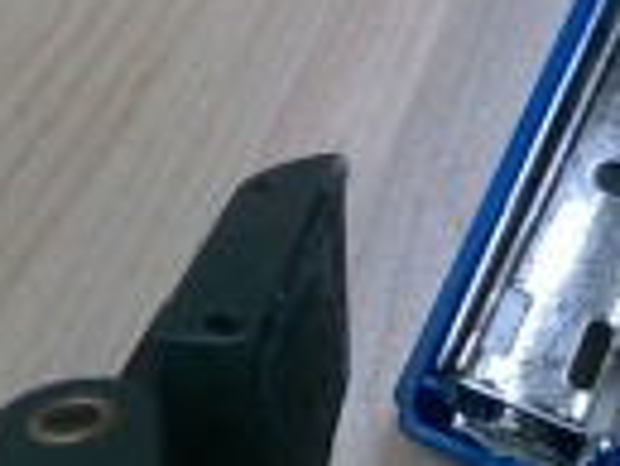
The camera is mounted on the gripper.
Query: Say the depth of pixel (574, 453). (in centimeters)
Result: Approx. 10.2cm.
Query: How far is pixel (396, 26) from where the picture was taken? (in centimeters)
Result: Approx. 15.8cm.
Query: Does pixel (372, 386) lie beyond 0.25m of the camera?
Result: No.
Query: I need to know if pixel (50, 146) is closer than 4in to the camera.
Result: No.
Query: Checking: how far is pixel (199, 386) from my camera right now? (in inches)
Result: Approx. 2.9in.
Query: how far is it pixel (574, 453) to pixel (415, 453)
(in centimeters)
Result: Approx. 3.8cm.
